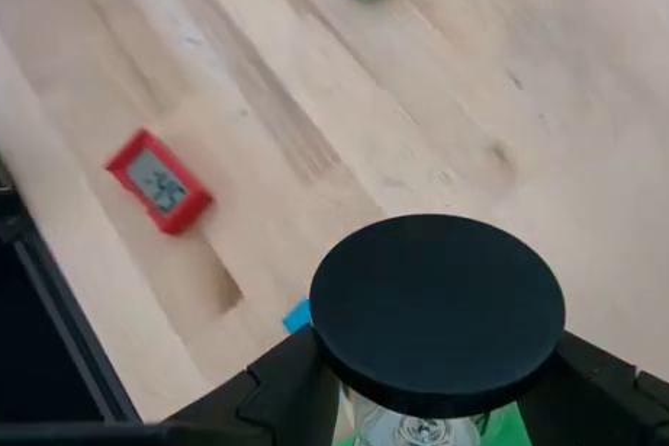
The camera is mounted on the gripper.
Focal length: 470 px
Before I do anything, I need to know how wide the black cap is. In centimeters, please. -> 4.3cm
